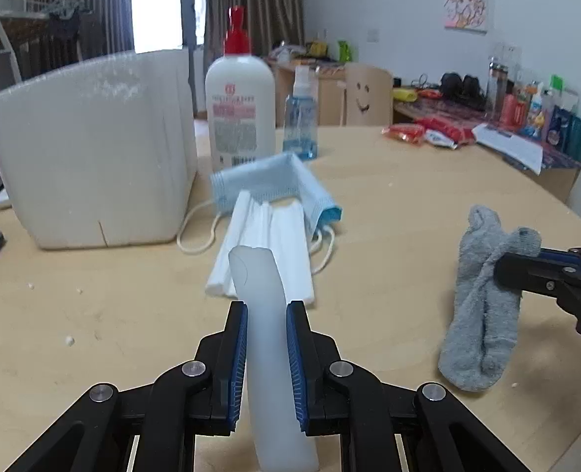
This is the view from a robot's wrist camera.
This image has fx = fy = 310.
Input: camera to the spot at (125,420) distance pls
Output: 5.7 centimeters.
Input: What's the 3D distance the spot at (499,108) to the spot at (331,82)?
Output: 94.0 centimeters.
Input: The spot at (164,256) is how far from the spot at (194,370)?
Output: 17.8 centimeters.
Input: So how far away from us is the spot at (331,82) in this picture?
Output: 151.5 centimeters.
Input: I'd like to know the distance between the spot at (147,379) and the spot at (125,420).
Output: 10.3 centimeters.
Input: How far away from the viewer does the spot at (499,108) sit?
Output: 84.0 centimeters.
